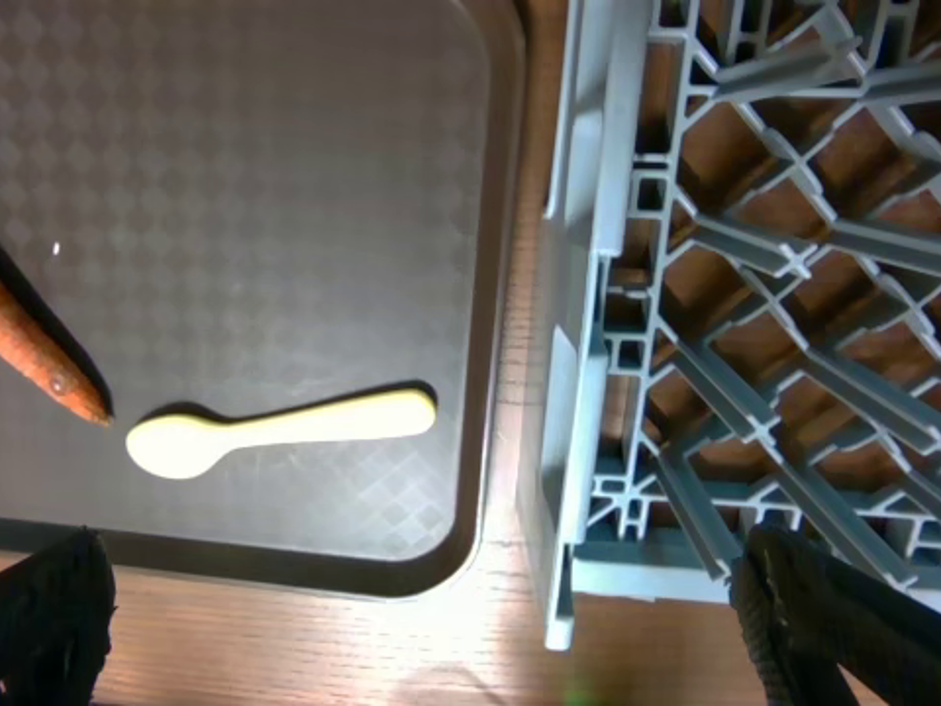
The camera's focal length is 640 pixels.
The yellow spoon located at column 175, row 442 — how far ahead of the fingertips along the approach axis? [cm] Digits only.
19.9

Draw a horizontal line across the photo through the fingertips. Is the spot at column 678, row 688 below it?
yes

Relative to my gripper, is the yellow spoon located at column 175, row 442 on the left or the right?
left

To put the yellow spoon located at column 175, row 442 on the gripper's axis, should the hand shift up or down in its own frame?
down

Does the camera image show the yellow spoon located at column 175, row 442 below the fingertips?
no

